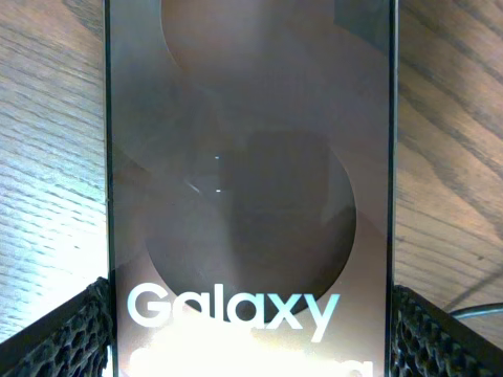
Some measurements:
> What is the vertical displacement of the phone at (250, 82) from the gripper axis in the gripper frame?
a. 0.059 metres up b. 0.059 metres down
a. 0.059 metres up
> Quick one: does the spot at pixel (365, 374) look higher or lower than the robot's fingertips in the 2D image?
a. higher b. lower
b. lower
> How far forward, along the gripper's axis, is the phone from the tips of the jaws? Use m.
0.019 metres
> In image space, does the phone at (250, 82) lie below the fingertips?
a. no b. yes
a. no
